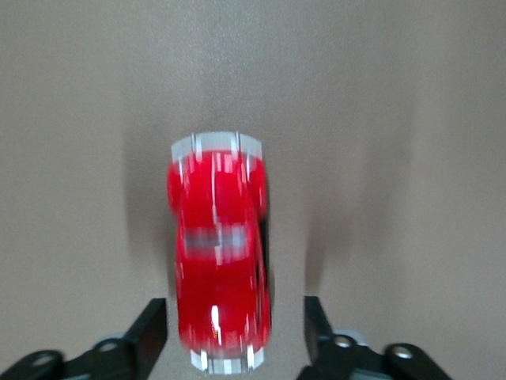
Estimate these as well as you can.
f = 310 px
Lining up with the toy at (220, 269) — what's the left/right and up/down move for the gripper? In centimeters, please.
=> Left 0.4 cm and up 3.5 cm
